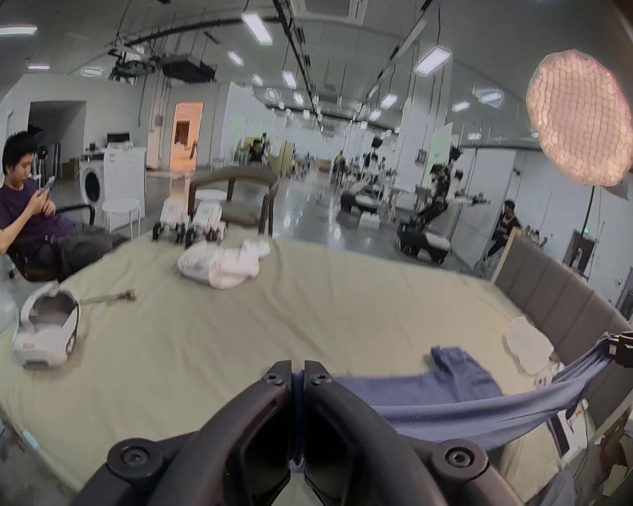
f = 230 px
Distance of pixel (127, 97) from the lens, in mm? 4186 millimeters
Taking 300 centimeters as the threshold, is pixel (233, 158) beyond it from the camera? Yes
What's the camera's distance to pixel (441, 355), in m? 0.543 meters
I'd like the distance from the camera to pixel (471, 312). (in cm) 82.6 centimeters
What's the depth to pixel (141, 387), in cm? 29.6 centimeters
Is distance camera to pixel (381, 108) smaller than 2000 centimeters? Yes
